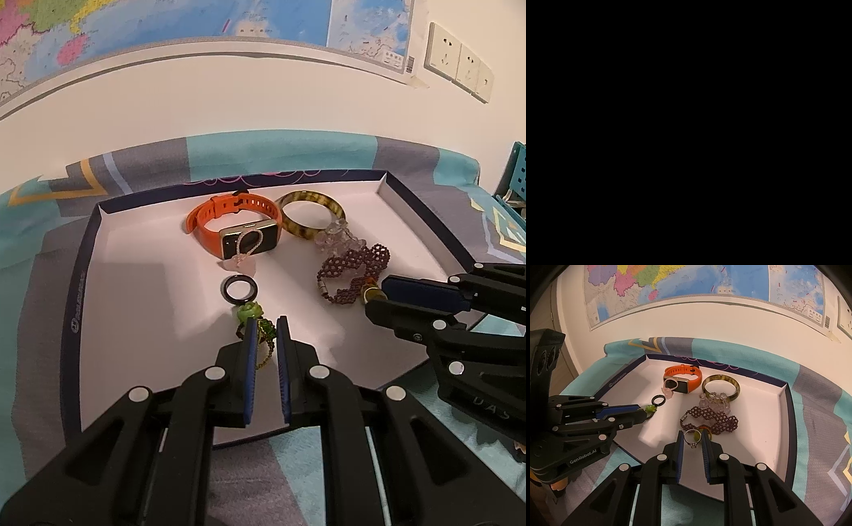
depth of the orange watch near [683, 380] (millimetres) = 181
depth to the white-lined tray near [767, 425] (millimetres) = 145
range to the surface at [672, 315] (millimetres) = 251
the surface at [674, 302] distance to camera (millimetres) = 223
